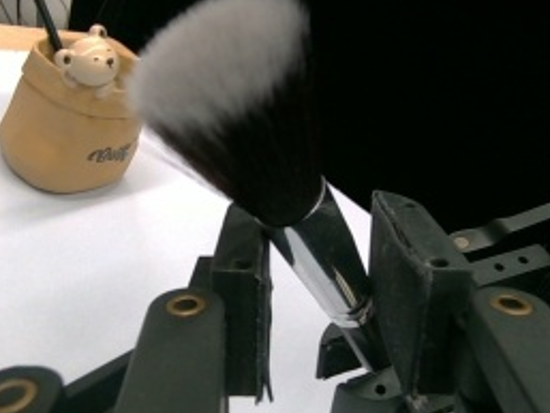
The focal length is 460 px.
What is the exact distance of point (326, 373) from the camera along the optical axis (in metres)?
0.15

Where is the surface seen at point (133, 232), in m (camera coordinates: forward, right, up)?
(0.299, -0.091, -0.017)

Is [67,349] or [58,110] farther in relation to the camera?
[58,110]

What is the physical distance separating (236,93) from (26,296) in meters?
0.21

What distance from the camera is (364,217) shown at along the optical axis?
486mm

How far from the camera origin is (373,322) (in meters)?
0.11

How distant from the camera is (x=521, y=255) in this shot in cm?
16.9

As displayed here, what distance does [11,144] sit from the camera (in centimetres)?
27.6

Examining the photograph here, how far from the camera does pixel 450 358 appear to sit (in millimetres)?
81

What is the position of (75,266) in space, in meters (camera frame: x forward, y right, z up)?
(0.254, -0.110, -0.033)

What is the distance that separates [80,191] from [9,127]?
55 mm

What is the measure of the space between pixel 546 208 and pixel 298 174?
0.15m

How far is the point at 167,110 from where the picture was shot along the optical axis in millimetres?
66

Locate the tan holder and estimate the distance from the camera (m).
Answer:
(69, 127), 0.267 m

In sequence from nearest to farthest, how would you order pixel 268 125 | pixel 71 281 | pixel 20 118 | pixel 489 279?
pixel 268 125, pixel 489 279, pixel 71 281, pixel 20 118

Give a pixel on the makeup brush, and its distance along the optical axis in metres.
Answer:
[249,110], 0.067 metres

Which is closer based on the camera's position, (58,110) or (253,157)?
(253,157)

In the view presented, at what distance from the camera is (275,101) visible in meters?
0.07

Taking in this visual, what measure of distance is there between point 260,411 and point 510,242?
0.15m
